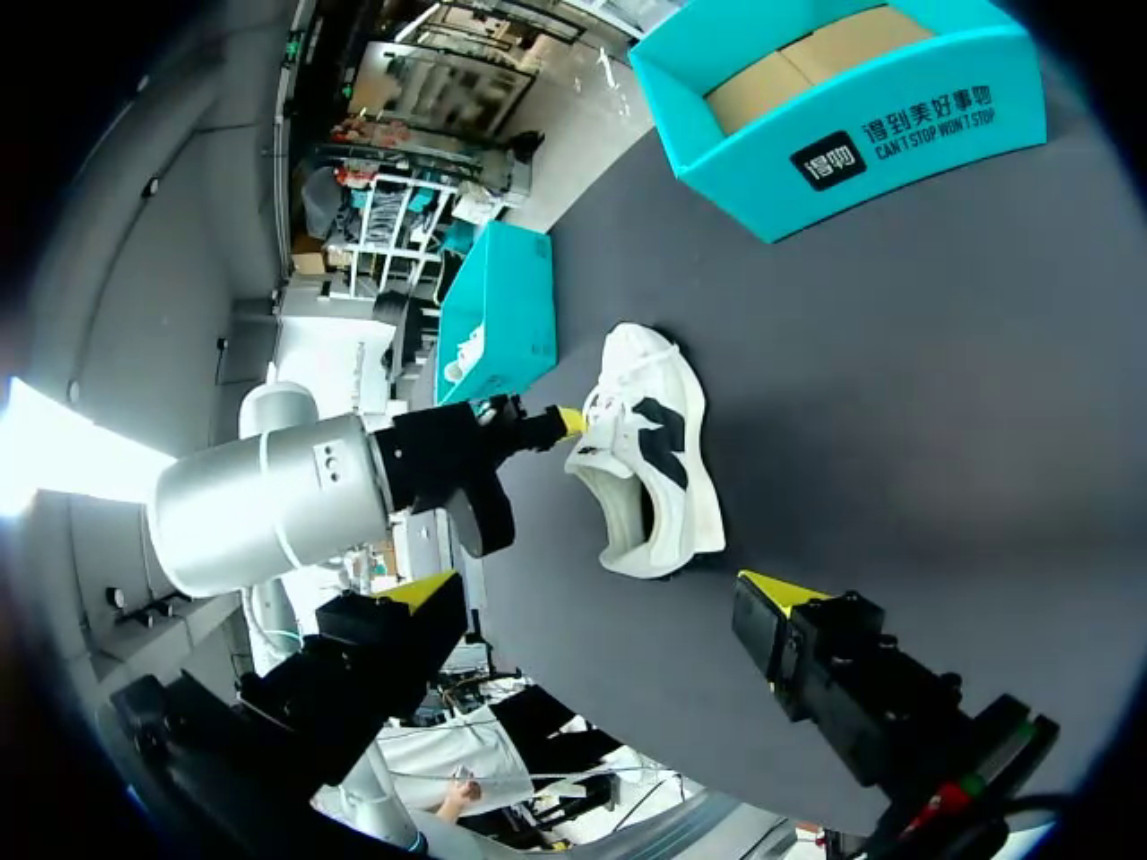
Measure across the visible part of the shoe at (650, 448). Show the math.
True span ~ 13.9 cm
Edges: (567, 461), (700, 441)
Span in pixels = sqrt((700 - 567)**2 + (461 - 441)**2) = 134 px
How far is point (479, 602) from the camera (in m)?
1.043
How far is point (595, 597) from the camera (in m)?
0.546
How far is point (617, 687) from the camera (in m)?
0.494
